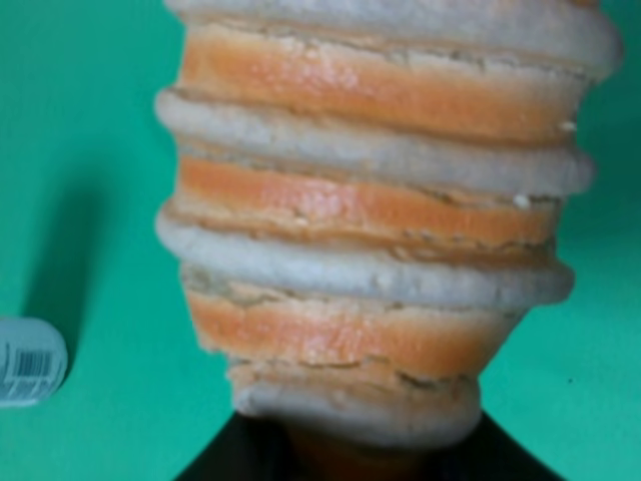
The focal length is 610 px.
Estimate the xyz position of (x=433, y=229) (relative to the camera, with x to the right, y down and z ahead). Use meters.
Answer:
(0.014, -0.001, 0.076)

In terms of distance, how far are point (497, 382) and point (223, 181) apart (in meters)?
0.226

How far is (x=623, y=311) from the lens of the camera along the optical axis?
260 mm

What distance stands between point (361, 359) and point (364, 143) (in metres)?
0.027

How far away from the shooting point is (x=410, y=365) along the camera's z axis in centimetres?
7.8

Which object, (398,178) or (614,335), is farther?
(614,335)

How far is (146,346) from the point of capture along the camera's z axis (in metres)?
0.339

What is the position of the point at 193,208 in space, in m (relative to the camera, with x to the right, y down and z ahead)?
(-0.017, -0.004, 0.083)

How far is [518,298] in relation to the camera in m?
0.078

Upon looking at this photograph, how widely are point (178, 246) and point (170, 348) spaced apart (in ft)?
0.872

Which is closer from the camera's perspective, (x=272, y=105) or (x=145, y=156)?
(x=272, y=105)

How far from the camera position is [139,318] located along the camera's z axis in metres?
0.344

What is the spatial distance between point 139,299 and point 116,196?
0.065 m

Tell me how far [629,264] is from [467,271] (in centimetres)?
21.9

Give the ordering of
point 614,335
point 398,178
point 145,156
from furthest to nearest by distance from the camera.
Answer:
point 145,156
point 614,335
point 398,178

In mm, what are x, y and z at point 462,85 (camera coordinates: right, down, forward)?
(17, -18, 73)

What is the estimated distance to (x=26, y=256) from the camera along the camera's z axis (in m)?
0.383

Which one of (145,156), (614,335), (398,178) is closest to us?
(398,178)

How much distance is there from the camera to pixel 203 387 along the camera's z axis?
32.3 cm

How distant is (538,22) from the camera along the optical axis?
0.234 ft

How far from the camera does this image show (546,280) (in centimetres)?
8.1

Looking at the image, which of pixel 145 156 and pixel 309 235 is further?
pixel 145 156

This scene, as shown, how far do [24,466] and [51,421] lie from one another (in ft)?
0.106
